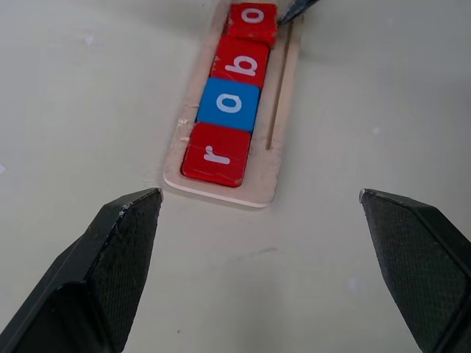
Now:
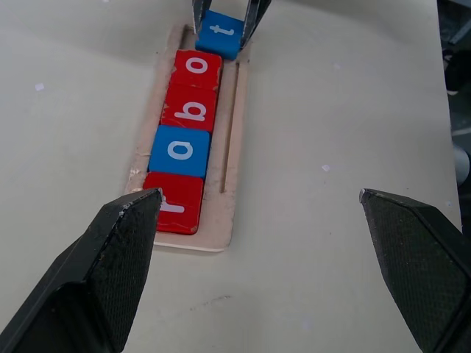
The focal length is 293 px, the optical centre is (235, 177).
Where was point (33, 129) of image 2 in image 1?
[87, 75]
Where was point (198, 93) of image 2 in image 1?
[250, 48]
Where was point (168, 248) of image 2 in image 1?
[212, 200]
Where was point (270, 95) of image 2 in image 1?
[324, 55]
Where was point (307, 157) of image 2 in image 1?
[359, 122]
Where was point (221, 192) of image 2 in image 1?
[267, 149]
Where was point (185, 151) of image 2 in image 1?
[234, 104]
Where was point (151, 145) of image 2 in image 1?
[200, 97]
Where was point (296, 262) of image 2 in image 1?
[339, 226]
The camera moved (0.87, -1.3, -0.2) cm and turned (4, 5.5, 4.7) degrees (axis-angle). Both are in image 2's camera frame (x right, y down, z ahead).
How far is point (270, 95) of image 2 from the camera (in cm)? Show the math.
Match in image 1: (324, 55)
Lens distortion: small
With the camera's turn undone = (324, 55) rotated by (-4, -5.5, -4.7) degrees = (283, 75)
Parallax in y = 75 − 95 = -20 px
Pixels from centre = 75 − 177 = -102 px
Depth = (focal length × move down − pixels from centre × move ahead) / parallax = (293 × (-1.3) − (-102) × (-0.2)) / (-20) = (-380.9 − 20.4) / (-20) = -401.3 / (-20) = 20.1 cm
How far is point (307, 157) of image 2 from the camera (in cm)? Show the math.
Match in image 1: (359, 122)
Lens distortion: small
With the camera's turn undone = (359, 122) rotated by (-4, -5.5, -4.7) degrees = (322, 136)
Parallax in y = 136 − 157 = -21 px
Pixels from centre = 136 − 177 = -41 px
Depth = (focal length × move down − pixels from centre × move ahead) / parallax = (293 × (-1.3) − (-41) × (-0.2)) / (-21) = (-380.9 − 8.2) / (-21) = -389.1 / (-21) = 18.5 cm
